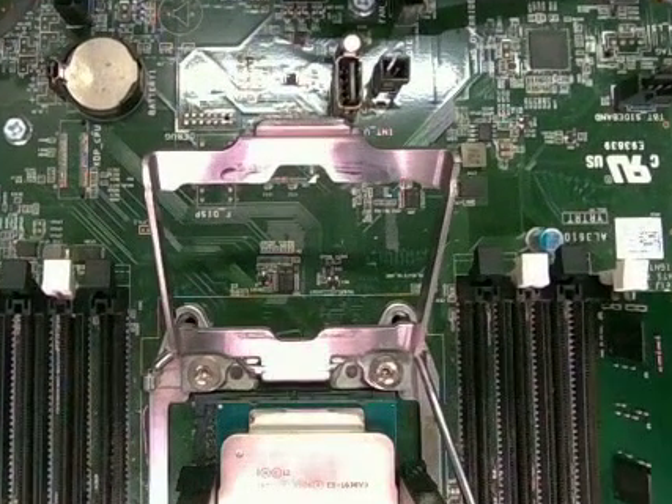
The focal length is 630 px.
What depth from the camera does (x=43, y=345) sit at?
0.511ft

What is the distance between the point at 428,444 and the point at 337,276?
5.0 centimetres

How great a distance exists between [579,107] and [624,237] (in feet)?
0.122

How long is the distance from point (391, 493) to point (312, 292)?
0.174 ft

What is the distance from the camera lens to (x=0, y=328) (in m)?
0.154

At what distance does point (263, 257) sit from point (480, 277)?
5.5cm

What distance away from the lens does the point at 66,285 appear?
142 millimetres

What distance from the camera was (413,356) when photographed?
0.166 m

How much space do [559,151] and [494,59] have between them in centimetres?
3.1

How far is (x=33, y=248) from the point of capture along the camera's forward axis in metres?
0.159

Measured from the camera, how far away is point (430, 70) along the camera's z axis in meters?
0.175

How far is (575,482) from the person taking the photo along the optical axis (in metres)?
0.168

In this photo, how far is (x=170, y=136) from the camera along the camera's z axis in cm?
16.5

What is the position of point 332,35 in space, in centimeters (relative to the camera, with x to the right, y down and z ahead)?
(-0.1, -6.0, 17.2)

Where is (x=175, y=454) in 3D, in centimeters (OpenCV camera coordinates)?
(-4.1, 5.2, 15.9)

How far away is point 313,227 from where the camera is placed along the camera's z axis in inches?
6.63

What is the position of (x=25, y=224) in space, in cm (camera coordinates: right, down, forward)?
(-8.3, -0.7, 16.0)

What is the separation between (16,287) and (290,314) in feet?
0.225
